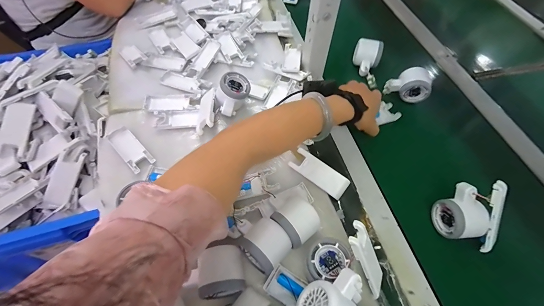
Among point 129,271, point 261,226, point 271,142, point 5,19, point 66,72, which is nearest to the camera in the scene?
point 129,271

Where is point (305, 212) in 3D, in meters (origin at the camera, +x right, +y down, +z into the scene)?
(0.047, 0.085, 0.374)

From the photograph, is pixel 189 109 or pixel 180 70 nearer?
pixel 189 109

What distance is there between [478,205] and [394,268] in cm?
15.4

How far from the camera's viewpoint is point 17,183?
47.1 centimetres

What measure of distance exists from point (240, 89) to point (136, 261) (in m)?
0.38

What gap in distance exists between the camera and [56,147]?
1.591 feet

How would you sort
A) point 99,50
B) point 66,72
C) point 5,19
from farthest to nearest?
point 5,19 > point 99,50 > point 66,72

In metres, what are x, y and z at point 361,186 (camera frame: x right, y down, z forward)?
(0.156, 0.058, 0.461)

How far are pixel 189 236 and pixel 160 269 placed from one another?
34mm

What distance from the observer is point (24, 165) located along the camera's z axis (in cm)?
47.3

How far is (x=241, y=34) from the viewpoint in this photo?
635 mm

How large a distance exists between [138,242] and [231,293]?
0.20 m

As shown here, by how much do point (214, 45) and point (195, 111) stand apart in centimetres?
17.4

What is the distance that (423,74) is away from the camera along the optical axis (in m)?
0.55

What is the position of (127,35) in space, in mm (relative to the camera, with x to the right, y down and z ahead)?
(-347, -283, 636)

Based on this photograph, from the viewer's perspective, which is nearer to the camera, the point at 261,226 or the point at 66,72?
the point at 261,226

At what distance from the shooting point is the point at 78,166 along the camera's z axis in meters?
0.49

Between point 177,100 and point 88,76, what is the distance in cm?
20.8

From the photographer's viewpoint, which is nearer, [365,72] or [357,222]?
[357,222]

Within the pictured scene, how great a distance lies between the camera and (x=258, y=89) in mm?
547

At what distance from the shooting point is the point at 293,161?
47.4 cm

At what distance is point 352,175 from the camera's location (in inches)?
18.52
